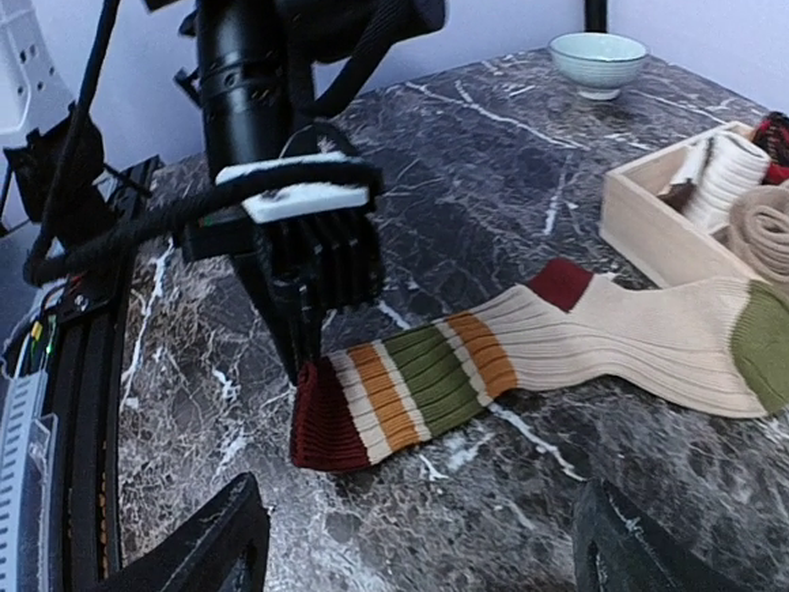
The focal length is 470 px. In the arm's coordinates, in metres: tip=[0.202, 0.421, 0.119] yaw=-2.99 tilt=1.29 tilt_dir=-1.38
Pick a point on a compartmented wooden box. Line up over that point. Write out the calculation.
Compartmented wooden box: pixel (648, 232)
Going straight down, the gripper lands at: (462, 583)
Error right in the image ≈ 0.127 m
Error up in the image ≈ 0.176 m
Image right, in the arm's axes = (cos(yaw), sin(yaw)) = (cos(-2.99), sin(-2.99)) = (-0.989, -0.151)
Image up, in the arm's axes = (-sin(yaw), cos(yaw)) = (0.151, -0.989)
Move = error right × image right + error up × image up = 0.127 × (-0.989, -0.151) + 0.176 × (0.151, -0.989) = (-0.099, -0.193) m
Target = tip + move = (0.202, 0.421) + (-0.099, -0.193) = (0.103, 0.228) m
Distance to move = √((-0.099)² + (-0.193)²) = 0.217 m
Lined up to begin with (within 0.02 m)? 0.217 ≥ 0.02, so no
